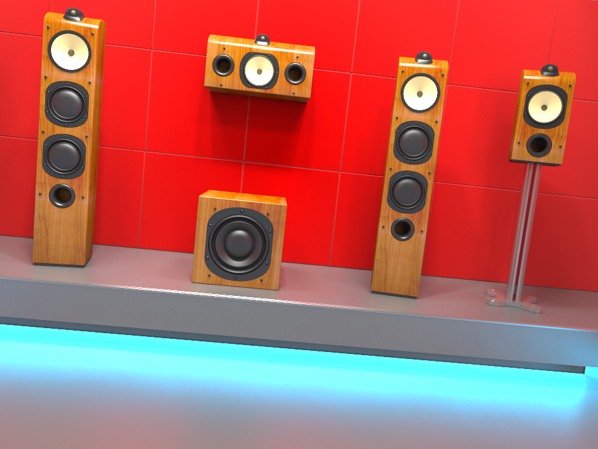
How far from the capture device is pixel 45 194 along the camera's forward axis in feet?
7.48

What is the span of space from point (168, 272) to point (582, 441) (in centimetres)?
169

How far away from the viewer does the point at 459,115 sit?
2.87m

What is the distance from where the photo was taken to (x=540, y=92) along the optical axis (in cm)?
233

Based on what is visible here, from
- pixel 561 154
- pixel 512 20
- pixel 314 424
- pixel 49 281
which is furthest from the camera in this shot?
pixel 512 20

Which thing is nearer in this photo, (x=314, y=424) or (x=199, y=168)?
(x=314, y=424)

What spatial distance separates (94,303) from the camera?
211 centimetres

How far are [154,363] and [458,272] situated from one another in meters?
1.68

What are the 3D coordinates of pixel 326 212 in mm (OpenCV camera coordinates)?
(141, -62, 2902)

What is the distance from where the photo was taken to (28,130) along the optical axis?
9.14 feet

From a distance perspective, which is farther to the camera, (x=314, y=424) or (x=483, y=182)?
(x=483, y=182)

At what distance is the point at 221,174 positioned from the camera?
2854mm

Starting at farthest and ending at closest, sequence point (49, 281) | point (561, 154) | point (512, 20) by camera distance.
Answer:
point (512, 20)
point (561, 154)
point (49, 281)

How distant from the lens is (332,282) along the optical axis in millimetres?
2579

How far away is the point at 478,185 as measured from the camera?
292 centimetres

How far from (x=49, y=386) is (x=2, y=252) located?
93 cm

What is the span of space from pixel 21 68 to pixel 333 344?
79.6 inches

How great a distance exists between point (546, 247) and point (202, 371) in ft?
6.45

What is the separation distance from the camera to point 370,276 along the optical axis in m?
2.81

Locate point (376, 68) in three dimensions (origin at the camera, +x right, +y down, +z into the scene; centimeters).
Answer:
(39, -79, 282)

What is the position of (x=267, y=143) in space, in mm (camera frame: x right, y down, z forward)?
(-160, -410, 2843)

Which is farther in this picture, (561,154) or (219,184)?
(219,184)

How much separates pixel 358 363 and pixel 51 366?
1157 millimetres
